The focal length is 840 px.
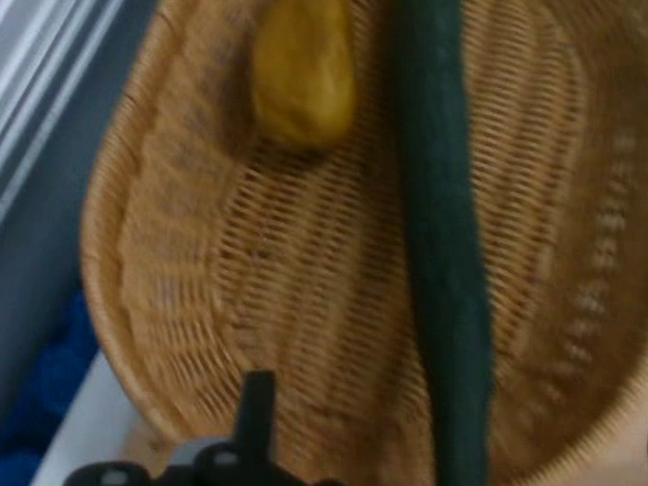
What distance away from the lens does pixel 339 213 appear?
45.2cm

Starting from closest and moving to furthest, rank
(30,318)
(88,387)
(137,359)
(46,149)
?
(137,359)
(88,387)
(46,149)
(30,318)

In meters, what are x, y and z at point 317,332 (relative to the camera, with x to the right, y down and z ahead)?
(-0.004, 0.046, 0.430)

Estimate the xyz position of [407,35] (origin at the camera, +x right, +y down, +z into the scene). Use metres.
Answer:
(0.044, -0.108, 0.444)

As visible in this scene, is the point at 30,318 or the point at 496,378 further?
the point at 30,318

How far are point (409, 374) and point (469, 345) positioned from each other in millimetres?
59

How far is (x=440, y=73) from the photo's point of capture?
1.402 ft

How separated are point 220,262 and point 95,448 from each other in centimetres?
11.2

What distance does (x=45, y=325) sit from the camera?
0.739m

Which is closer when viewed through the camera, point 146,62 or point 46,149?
point 146,62

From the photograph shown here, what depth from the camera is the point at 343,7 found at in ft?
1.431

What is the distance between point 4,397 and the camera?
0.714 meters

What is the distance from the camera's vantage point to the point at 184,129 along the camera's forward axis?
1.475 feet

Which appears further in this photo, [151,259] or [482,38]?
[482,38]

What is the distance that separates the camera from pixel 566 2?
477mm

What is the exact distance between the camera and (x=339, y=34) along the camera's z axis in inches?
16.82

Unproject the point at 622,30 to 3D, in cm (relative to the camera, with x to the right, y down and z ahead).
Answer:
(15.8, -11.3, 45.5)

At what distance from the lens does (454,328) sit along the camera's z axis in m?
0.366

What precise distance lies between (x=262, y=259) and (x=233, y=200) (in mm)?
37

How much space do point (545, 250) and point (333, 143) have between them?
121 mm

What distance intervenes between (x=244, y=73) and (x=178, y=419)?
20.3 cm

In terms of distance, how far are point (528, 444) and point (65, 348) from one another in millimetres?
458

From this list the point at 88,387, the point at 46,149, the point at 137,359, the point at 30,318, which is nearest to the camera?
the point at 137,359
